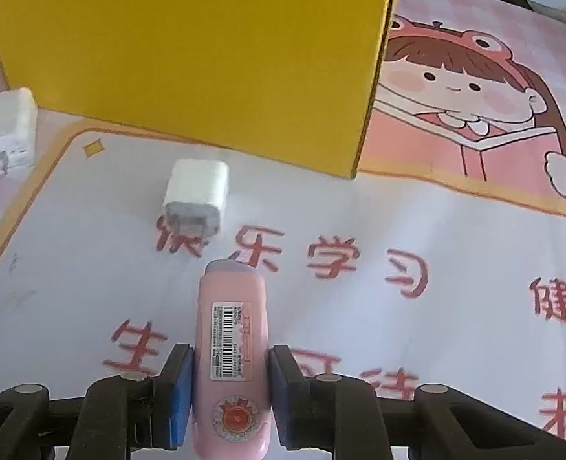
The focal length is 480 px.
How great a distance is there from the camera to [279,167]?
0.886ft

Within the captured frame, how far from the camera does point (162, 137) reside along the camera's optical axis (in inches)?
11.04

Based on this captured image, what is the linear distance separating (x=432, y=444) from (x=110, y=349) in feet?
0.520

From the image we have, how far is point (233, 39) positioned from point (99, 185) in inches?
4.28

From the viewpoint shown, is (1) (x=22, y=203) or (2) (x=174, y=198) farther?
(1) (x=22, y=203)

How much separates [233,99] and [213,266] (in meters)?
0.113

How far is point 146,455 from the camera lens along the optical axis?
0.168 meters

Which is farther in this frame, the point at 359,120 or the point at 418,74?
the point at 418,74

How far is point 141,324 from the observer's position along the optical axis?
0.204 m

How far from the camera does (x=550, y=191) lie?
0.920ft

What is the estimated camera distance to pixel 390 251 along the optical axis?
0.240 metres

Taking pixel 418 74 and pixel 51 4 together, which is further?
pixel 418 74

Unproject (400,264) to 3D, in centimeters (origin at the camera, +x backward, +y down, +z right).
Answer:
(-23.5, 1.7, 5.9)

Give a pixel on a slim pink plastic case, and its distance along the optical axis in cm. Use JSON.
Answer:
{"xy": [231, 361], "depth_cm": 14.2}

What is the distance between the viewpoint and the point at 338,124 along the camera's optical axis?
240 millimetres

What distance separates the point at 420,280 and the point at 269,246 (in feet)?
0.251

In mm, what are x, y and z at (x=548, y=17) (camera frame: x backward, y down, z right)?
(-472, -250, 322)

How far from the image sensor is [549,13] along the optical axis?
0.495 metres
